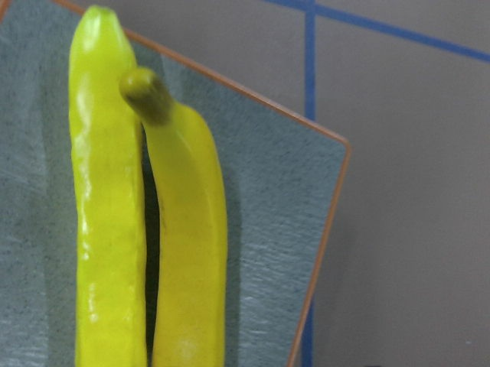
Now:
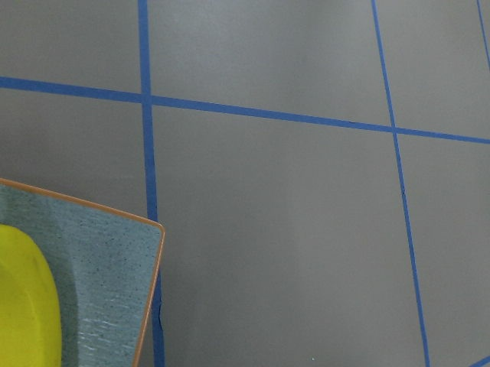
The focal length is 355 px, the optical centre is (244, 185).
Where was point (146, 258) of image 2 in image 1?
[325, 180]
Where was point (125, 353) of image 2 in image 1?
[296, 289]
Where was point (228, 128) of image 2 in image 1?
[394, 55]
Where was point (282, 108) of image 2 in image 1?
[455, 39]
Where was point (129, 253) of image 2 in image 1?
[305, 172]
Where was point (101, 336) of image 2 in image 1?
[267, 265]
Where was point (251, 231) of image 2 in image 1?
[412, 180]
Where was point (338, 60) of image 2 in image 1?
out of view
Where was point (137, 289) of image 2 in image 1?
[311, 217]
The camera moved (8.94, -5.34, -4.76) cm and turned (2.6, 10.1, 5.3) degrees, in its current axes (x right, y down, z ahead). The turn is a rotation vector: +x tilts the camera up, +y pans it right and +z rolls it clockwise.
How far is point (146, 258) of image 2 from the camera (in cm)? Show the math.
Match in image 1: (325, 180)
Lens distortion: small
Corrected for the turn = (325, 180) rotated by (-2.6, -10.1, -5.3) degrees = (261, 192)
Parallax in x = 261 - 146 = 115 px
Pixels from centre = 261 - 244 = 17 px
Depth = (focal length × move right - pixels from centre × move ahead) / parallax = (355 × 8.94 - 17 × (-4.76)) / 115 = (3173.7 - (-80.92)) / 115 = 3254.62 / 115 = 28.3 cm
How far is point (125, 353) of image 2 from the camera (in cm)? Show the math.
Match in image 1: (296, 289)
Lens distortion: small
Corrected for the turn = (296, 289) rotated by (-2.6, -10.1, -5.3) degrees = (244, 303)
Parallax in x = 244 - 125 = 119 px
Pixels from centre = 244 - 244 = 0 px
Depth = (focal length × move right - pixels from centre × move ahead) / parallax = (355 × 8.94 - 0 × (-4.76)) / 119 = (3173.7 - 0) / 119 = 3173.7 / 119 = 26.7 cm
